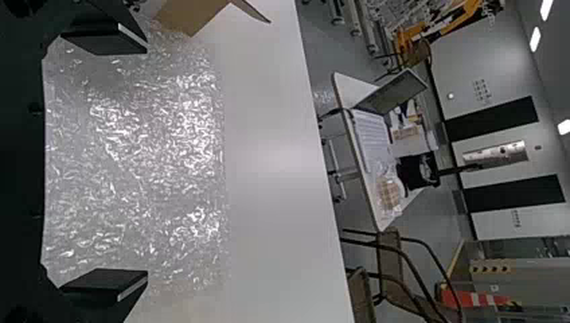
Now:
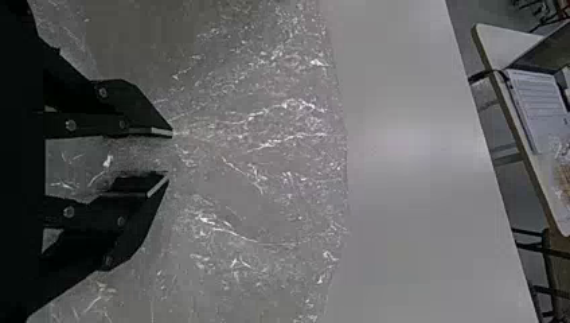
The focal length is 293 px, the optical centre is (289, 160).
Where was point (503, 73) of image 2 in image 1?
[350, 111]
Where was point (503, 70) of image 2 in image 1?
[350, 109]
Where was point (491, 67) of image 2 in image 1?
[342, 106]
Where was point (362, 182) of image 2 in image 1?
[234, 186]
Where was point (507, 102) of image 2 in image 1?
[351, 134]
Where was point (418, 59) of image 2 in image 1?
[282, 102]
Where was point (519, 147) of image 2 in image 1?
[357, 167]
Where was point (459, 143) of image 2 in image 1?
[305, 162]
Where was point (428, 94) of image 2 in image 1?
[286, 127]
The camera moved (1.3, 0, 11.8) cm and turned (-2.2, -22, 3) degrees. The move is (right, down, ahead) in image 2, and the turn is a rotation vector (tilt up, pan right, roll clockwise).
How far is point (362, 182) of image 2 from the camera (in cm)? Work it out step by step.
In image 1: (234, 186)
Lens distortion: small
Corrected for the turn = (234, 186) rotated by (2.2, 22, -3) degrees = (349, 174)
Parallax in x = 349 - 362 = -13 px
Pixels from centre = 349 - 289 = 60 px
Depth = (focal length * move right - pixels from centre * move ahead) / parallax = (293 * 1.3 - 60 * 11.8) / (-13) = (380.9 - 708) / (-13) = -327.1 / (-13) = 25.2 cm
